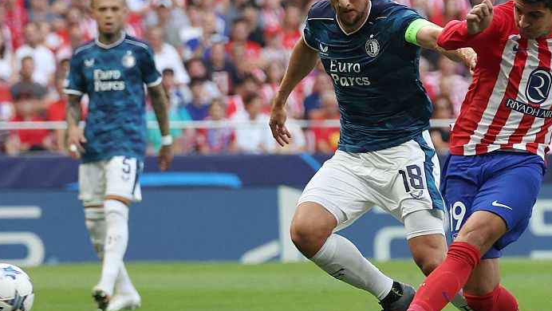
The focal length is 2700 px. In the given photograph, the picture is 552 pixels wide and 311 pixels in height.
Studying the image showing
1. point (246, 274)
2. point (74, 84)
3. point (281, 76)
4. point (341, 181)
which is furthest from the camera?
point (281, 76)

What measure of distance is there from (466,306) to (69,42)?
24.6 metres

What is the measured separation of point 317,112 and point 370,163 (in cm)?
2124

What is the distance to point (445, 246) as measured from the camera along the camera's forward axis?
48.7ft

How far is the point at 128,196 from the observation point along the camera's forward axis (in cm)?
2335

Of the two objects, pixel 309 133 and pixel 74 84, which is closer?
pixel 74 84

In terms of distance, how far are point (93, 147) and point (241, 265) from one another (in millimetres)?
10191

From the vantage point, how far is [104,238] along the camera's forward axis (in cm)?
2365

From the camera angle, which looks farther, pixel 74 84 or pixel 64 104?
pixel 64 104

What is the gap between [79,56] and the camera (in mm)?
23645

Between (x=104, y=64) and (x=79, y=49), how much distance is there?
279mm

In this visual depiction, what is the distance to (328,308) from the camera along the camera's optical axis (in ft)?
75.9

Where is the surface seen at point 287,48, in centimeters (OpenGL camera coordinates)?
(17, 159, -4006)

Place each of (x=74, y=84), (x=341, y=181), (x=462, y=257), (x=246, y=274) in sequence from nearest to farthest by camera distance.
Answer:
1. (x=462, y=257)
2. (x=341, y=181)
3. (x=74, y=84)
4. (x=246, y=274)

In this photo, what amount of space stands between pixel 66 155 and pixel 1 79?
3.37m

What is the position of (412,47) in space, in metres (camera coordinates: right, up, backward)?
(0.76, 0.61, -15.08)

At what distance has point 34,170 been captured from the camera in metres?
33.4

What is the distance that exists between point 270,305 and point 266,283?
4659 millimetres

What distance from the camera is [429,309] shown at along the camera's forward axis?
495 inches

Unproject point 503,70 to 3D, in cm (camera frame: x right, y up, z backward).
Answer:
(116, 43, -1365)

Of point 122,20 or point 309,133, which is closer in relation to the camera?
point 122,20

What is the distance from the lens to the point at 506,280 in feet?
91.7

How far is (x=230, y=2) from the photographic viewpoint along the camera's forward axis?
139 feet
